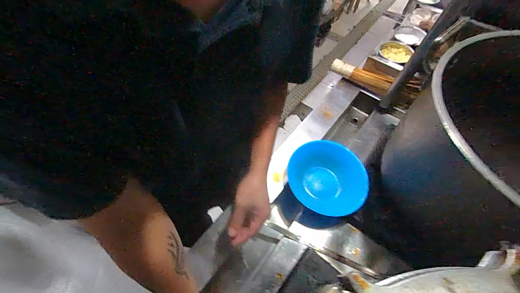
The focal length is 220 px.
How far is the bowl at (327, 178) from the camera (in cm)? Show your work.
Edge pixels: (287, 177), (368, 177)
True size: about 23.9 cm
Apparent size = 368 - 287 = 81 px
Depth = focal length * true size / apparent size = 220 * 23.9 / 81 = 64.9 cm
